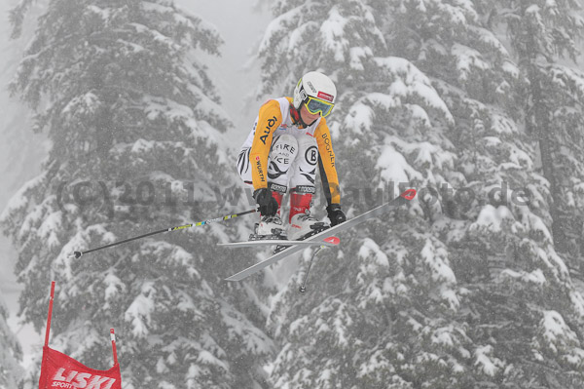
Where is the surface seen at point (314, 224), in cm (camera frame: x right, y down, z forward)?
(20, 26, 623)

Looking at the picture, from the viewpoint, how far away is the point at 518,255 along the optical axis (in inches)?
504

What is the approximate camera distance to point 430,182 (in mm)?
12406

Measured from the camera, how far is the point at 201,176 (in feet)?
48.3

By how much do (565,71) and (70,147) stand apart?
1039 cm

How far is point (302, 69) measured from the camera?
14.0 meters

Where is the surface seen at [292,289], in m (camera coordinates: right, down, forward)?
(0.01, 1.75, 13.23)

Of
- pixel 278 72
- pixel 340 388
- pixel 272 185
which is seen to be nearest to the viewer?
pixel 272 185

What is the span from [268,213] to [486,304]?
864 centimetres

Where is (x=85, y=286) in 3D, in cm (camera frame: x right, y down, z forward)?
(-377, 167, 1298)

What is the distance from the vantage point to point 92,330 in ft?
42.6

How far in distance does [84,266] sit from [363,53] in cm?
648

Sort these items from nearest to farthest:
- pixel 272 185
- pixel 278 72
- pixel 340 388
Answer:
pixel 272 185, pixel 340 388, pixel 278 72

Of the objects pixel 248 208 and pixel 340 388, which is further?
pixel 248 208

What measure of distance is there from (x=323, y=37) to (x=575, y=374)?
720 cm

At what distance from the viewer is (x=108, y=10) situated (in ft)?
47.8

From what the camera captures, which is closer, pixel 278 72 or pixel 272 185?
pixel 272 185

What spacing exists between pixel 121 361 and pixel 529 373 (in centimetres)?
712

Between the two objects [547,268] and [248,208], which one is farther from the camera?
[248,208]

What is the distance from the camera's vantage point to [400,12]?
1475 cm

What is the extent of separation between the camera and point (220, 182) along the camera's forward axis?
14.8m

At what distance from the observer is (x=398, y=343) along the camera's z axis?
11945mm

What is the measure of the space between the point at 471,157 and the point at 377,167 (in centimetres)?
268
